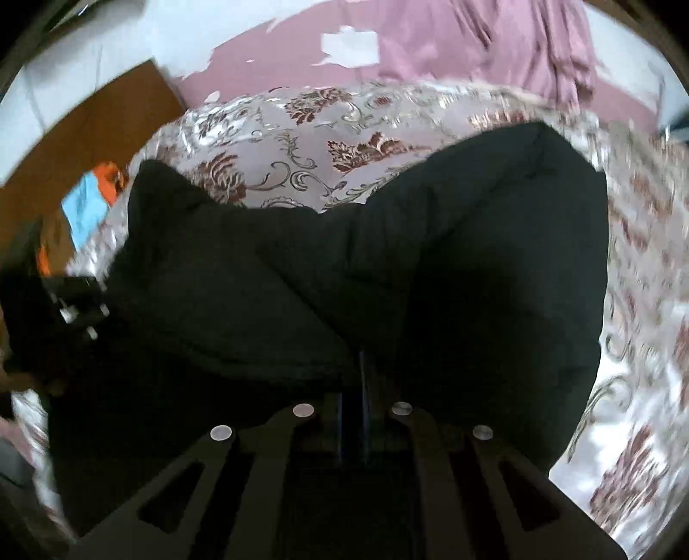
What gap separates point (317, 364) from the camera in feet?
0.396

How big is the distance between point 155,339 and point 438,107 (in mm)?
598

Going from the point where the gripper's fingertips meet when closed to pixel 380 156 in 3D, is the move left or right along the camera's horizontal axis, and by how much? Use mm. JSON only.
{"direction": "right", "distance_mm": 57}

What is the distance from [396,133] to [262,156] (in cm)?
24.0

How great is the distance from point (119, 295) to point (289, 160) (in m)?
0.312

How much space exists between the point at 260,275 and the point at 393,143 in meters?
0.374

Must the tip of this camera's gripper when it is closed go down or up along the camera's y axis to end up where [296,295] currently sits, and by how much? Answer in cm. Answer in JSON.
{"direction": "up", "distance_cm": 3.3}

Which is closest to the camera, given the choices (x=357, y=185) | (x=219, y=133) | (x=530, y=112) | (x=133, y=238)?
(x=133, y=238)

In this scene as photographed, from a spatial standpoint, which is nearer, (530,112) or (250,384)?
(250,384)

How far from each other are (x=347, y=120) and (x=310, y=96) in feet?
0.645

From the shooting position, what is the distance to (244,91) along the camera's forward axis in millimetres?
869

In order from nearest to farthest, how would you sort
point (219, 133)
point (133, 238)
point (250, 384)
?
point (250, 384)
point (133, 238)
point (219, 133)

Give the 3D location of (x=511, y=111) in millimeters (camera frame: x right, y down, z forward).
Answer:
(366, -393, 392)

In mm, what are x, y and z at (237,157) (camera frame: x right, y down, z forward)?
(-181, -221, 376)

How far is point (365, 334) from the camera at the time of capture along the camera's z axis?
0.428 ft

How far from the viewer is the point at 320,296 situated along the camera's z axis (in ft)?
0.470

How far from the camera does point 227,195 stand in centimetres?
34.2

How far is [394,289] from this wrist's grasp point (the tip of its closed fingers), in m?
0.046

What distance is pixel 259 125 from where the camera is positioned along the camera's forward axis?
0.543 meters

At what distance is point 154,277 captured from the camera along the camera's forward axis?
0.166 m

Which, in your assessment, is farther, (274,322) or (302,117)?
(302,117)

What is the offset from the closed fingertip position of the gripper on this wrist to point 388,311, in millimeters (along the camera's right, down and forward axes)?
(21, -25, 5)

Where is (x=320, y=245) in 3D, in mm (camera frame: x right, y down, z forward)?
(-16, -28, 163)

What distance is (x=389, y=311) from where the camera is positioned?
134mm

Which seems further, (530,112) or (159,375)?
(530,112)

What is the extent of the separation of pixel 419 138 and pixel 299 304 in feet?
1.317

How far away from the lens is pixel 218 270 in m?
0.156
